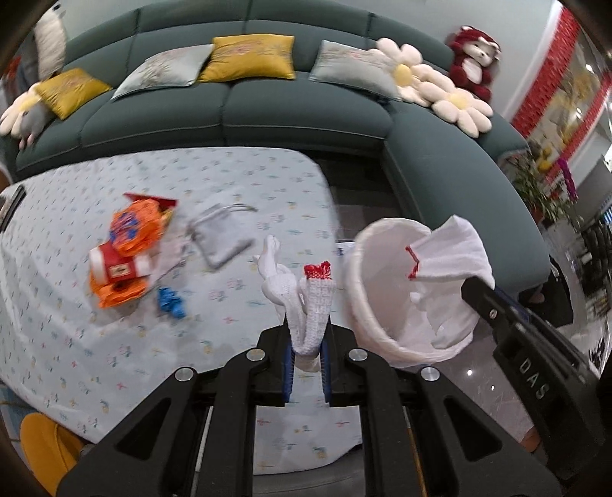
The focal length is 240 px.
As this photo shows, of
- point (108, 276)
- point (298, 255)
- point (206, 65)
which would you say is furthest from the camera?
point (206, 65)

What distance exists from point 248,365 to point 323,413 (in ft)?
0.779

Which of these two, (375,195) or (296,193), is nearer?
(296,193)

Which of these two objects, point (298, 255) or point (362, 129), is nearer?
point (298, 255)

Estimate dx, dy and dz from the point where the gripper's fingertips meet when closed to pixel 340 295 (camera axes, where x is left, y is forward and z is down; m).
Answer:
(-0.049, 0.201, 0.033)

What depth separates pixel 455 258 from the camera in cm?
14.9

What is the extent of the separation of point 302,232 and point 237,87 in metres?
0.815

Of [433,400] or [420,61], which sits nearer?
[433,400]

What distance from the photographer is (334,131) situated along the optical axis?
0.862m

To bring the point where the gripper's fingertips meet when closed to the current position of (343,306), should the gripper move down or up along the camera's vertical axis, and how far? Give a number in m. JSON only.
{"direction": "down", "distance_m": 0.048}

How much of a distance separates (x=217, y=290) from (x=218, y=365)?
103 millimetres

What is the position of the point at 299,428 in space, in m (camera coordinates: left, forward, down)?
(0.009, 0.225, 0.219)

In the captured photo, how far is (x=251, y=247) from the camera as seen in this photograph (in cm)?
35.0

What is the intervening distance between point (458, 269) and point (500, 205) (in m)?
0.849

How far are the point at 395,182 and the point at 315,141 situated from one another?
36.7 centimetres

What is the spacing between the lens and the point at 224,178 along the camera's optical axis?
421 millimetres

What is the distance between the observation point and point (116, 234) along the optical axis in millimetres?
250

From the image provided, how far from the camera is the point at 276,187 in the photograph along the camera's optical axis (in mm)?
428

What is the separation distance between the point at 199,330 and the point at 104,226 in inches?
10.94

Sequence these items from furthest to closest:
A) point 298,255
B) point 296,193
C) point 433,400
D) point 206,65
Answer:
point 206,65
point 296,193
point 298,255
point 433,400

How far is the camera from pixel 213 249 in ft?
1.075

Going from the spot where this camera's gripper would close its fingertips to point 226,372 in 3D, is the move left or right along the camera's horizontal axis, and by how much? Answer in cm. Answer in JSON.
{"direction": "left", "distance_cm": 2.7}

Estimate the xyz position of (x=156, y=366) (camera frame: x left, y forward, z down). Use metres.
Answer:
(0.192, 0.228, 0.150)

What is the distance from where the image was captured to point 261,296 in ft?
1.022

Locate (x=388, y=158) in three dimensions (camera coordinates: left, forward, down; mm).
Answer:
(-341, 893, -374)

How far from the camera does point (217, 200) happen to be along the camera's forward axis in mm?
388

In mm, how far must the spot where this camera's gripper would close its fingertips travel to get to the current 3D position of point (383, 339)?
193
